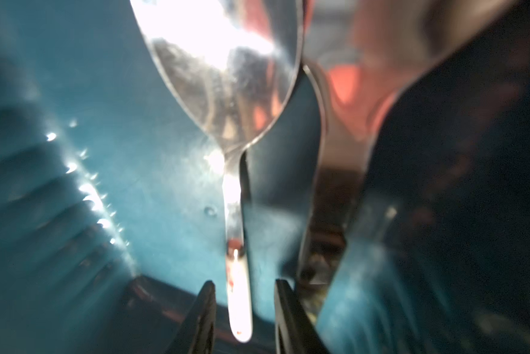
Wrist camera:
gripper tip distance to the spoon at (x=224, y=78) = 8.6 cm
